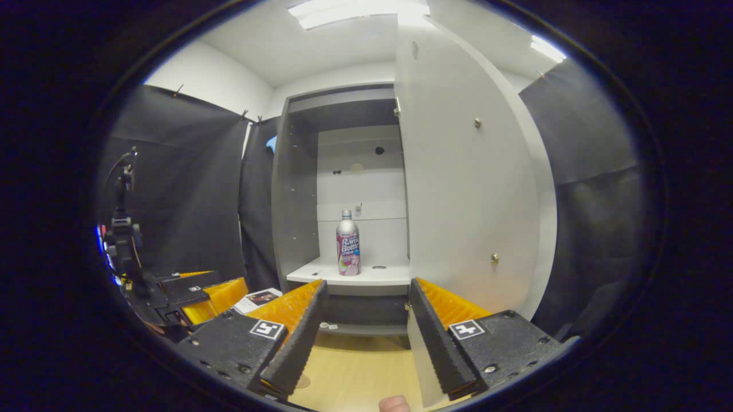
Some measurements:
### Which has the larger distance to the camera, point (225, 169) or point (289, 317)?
Point (225, 169) is further away.

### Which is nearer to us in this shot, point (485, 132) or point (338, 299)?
That would be point (485, 132).

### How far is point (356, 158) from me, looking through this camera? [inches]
28.8 inches or so.

